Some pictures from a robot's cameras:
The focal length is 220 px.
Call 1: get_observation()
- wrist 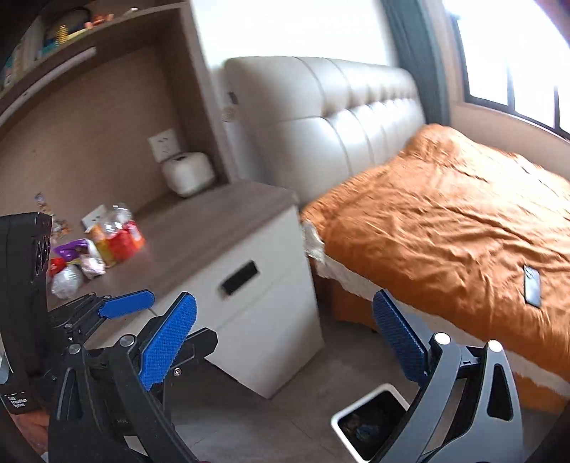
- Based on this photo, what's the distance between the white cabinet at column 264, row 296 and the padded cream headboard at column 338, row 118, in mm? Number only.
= 722
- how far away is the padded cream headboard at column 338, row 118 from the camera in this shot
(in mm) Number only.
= 765
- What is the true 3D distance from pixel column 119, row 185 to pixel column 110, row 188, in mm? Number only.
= 29
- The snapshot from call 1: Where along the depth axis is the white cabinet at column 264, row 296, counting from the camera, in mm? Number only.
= 449
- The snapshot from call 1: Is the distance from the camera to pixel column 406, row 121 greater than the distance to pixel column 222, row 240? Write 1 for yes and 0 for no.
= 1
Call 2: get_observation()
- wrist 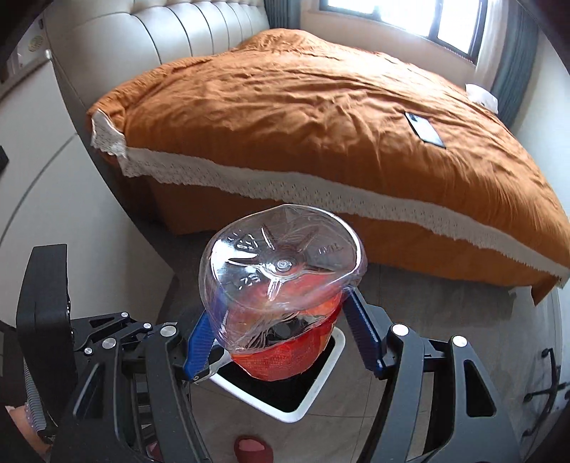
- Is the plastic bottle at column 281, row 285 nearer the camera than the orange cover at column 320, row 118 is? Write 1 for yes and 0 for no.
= 1
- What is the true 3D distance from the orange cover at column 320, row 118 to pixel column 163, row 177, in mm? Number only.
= 378
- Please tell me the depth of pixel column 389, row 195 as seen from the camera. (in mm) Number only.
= 388
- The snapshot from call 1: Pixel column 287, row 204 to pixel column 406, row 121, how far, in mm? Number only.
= 1321
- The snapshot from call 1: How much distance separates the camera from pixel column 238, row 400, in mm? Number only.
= 738
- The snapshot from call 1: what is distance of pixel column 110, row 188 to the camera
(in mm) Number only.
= 482
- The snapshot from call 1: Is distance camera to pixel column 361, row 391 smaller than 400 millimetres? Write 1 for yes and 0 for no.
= 0
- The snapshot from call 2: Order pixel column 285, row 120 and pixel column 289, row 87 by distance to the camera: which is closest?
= pixel column 285, row 120
